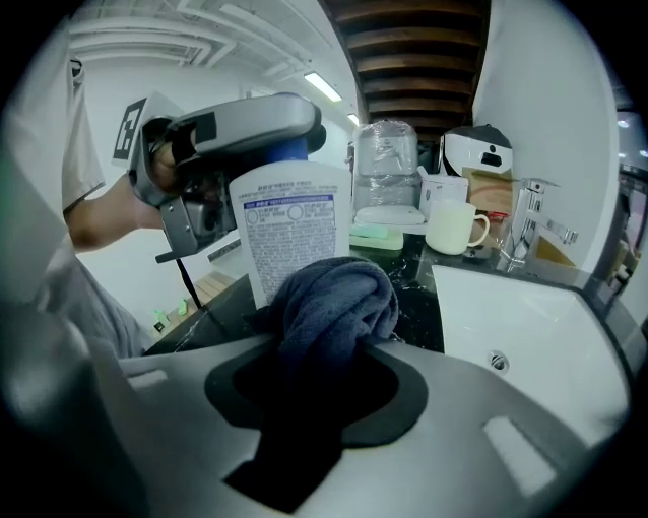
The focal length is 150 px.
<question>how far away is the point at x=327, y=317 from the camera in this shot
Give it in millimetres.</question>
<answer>I'd say 80 millimetres.</answer>
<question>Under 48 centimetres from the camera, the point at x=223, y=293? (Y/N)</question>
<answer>Y</answer>
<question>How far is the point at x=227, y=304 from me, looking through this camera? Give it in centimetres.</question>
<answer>I'd say 19.0 centimetres.</answer>
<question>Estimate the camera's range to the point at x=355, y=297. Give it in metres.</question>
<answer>Around 0.089 metres.</answer>
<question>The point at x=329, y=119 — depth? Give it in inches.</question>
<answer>Estimated at 111.8 inches.</answer>
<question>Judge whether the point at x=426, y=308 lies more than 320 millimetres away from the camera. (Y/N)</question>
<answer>N</answer>
